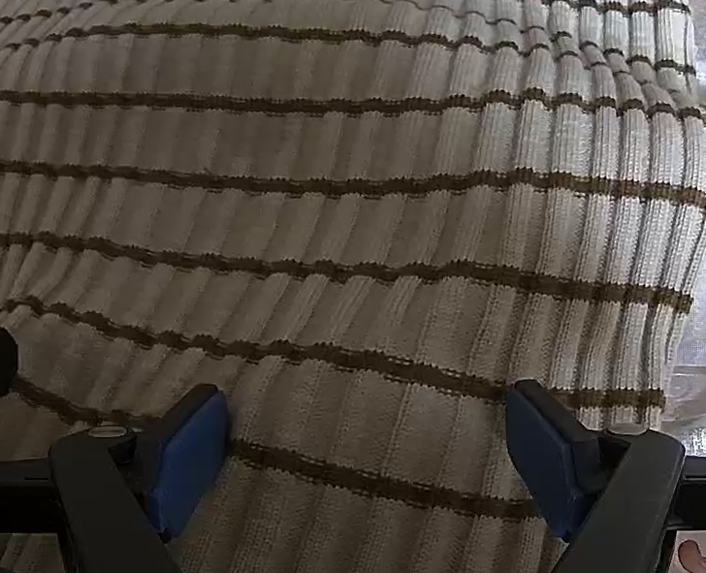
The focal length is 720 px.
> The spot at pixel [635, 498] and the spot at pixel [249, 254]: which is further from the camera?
Comparing how far the spot at pixel [635, 498] and the spot at pixel [249, 254] are from the camera, the farther is the spot at pixel [249, 254].
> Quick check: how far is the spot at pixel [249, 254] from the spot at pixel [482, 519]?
The real-world distance between the spot at pixel [249, 254] and the spot at pixel [482, 519] is approximately 9.4cm.
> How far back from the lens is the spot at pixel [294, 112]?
Measured from the camera, the spot at pixel [294, 112] is 21.6cm away.
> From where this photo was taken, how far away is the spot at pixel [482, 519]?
The camera sees the spot at pixel [482, 519] at a depth of 15.8cm.
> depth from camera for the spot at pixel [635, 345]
The image puts the spot at pixel [635, 345] at a depth of 17.3cm.
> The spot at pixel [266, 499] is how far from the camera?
The scene depth at the spot at pixel [266, 499] is 16.5cm.
